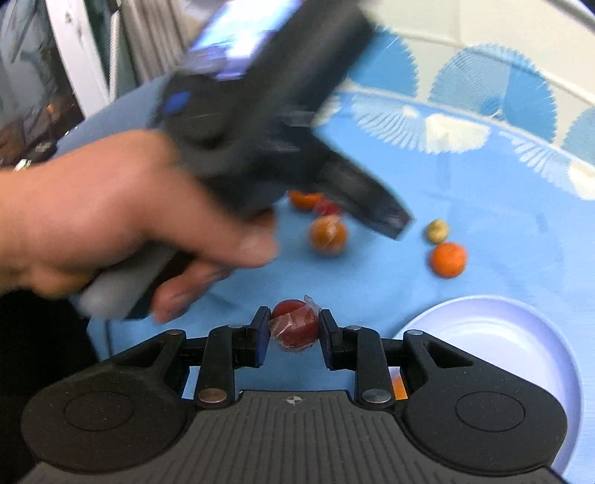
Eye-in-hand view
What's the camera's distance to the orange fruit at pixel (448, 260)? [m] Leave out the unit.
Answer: 0.238
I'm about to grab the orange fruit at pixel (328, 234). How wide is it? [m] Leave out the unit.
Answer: 0.038
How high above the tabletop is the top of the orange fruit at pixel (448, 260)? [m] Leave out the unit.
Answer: 0.022
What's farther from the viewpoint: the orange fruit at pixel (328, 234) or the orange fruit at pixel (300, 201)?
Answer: orange fruit at pixel (300, 201)
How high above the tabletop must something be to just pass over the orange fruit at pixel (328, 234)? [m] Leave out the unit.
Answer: 0.030
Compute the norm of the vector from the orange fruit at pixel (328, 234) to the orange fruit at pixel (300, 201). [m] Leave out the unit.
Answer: 0.071
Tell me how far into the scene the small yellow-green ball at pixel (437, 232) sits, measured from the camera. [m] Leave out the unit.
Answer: 0.271
